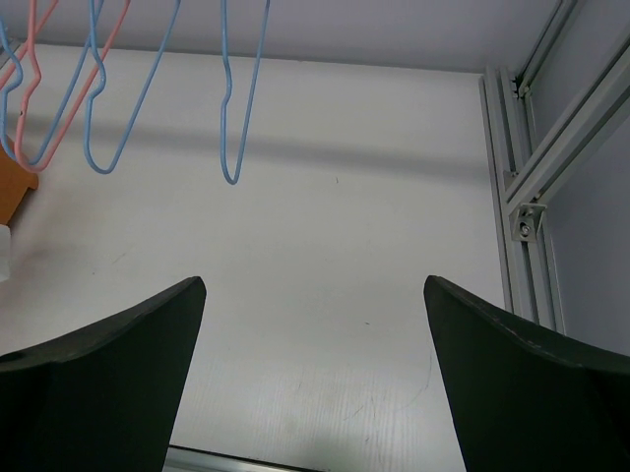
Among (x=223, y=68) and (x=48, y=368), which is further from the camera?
(x=223, y=68)

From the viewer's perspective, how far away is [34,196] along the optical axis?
0.64 meters

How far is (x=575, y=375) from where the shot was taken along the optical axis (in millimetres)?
63

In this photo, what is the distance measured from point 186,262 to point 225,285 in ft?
0.25

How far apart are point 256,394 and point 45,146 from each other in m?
0.58

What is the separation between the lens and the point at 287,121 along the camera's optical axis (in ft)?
2.31

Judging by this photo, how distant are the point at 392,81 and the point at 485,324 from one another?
737mm

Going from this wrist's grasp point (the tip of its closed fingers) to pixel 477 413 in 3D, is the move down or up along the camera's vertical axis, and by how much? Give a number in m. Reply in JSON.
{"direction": "down", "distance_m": 0.029}

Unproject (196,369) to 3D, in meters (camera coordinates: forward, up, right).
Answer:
(0.504, -0.169, -0.158)

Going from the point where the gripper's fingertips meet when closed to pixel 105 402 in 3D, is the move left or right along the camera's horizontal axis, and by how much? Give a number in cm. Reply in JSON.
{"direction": "left", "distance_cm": 4.4}

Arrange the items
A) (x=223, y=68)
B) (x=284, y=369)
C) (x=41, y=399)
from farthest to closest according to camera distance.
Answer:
(x=223, y=68) → (x=284, y=369) → (x=41, y=399)

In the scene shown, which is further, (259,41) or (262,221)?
(259,41)

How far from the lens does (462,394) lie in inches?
4.46

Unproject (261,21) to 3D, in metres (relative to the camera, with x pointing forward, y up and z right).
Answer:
(0.741, 0.428, -0.106)

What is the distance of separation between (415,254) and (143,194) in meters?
0.45

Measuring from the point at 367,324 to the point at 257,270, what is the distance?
0.581ft

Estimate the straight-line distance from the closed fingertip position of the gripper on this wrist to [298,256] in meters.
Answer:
0.43

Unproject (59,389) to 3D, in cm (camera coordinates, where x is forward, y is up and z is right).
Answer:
(6.8, -2.7, -4.6)

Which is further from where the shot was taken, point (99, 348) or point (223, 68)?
point (223, 68)

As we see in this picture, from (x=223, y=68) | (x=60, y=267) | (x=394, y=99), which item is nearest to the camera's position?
(x=60, y=267)

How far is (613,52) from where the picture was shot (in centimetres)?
35.0

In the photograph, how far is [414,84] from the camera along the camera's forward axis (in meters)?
0.74

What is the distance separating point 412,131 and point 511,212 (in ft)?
0.77

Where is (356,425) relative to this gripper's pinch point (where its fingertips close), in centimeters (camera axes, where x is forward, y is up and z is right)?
(32.0, -20.9, 5.2)

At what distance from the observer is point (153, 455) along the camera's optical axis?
0.345 ft

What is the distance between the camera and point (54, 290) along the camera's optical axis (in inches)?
22.16

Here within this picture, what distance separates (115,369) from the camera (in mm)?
86
